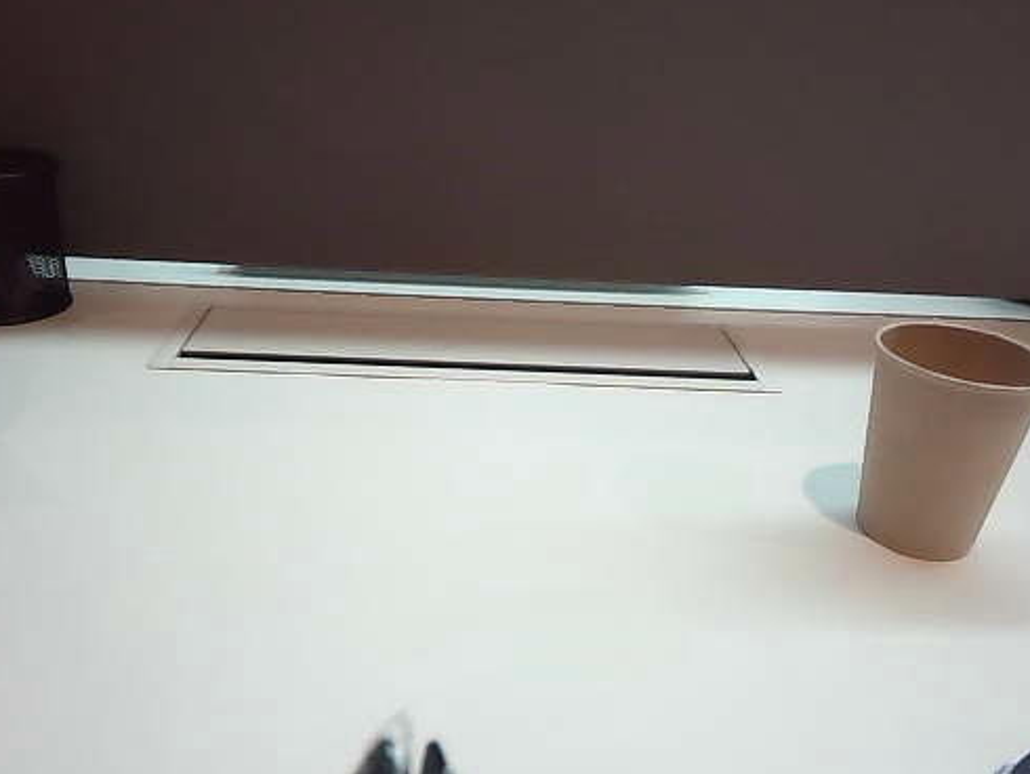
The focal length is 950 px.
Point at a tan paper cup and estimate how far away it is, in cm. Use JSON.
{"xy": [957, 390], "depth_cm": 39.5}
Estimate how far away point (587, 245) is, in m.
0.698
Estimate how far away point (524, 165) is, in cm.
66.9
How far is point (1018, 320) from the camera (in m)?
0.756
